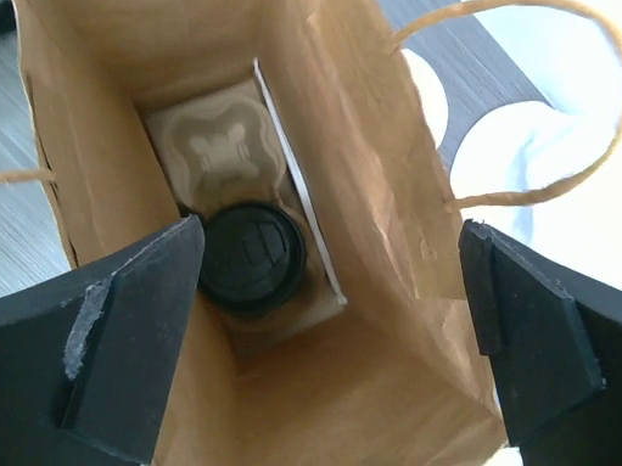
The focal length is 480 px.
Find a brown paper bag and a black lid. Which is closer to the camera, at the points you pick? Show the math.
Brown paper bag: at (149, 6), depth ≈ 25.5 cm
Black lid: at (255, 259), depth ≈ 36.0 cm
Compare the depths: 25.5 < 36.0
Closer to the camera: brown paper bag
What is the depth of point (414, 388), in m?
0.259
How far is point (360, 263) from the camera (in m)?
0.332
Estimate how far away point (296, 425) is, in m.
0.279
